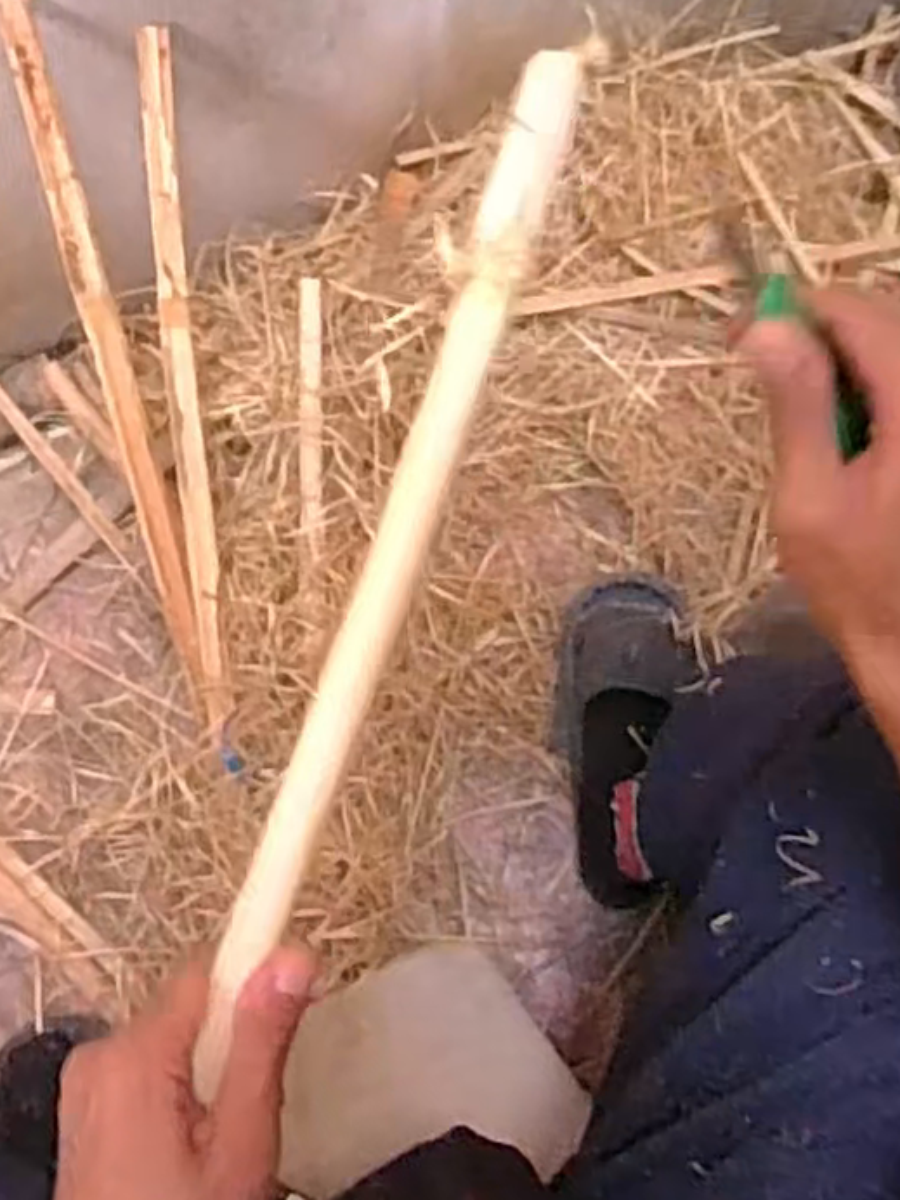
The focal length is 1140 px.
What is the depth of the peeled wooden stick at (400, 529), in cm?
37.6
